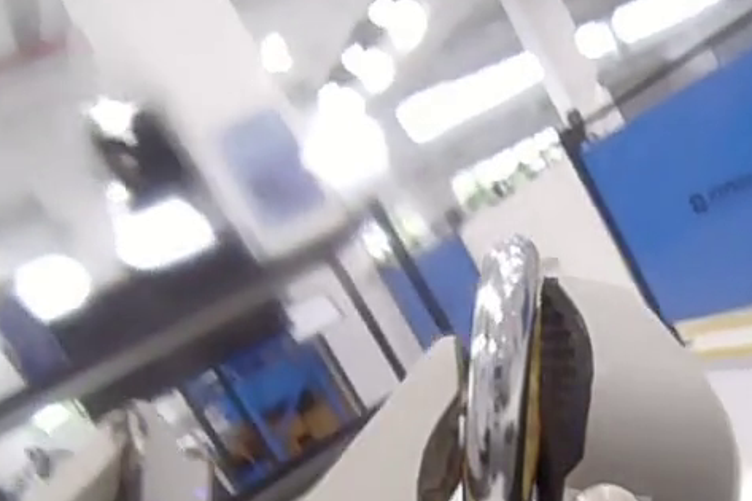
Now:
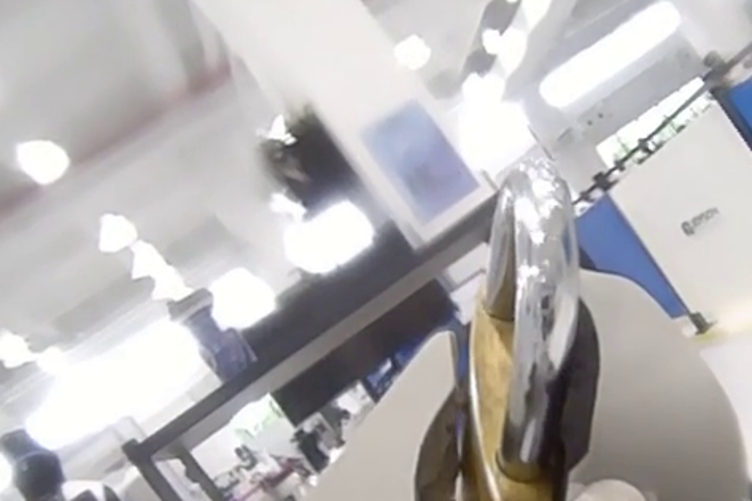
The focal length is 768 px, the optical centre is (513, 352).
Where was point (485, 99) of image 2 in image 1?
[342, 116]
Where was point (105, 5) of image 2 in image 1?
out of view
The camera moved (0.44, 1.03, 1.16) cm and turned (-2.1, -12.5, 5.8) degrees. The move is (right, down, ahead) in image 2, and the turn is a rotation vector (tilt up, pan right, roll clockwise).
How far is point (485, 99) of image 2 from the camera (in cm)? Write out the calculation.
In image 1: (342, 116)
Lens distortion: small
Without the rotation = (342, 116) rotated by (2.1, 12.5, -5.8) degrees = (487, 102)
Disparity in y = 102 − 99 = 3 px, too small to triangulate
Depth by eye ≈ 528.8 cm
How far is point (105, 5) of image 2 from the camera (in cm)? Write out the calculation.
In image 1: out of view, so can't triangulate
Depth by eye ≈ 323.7 cm
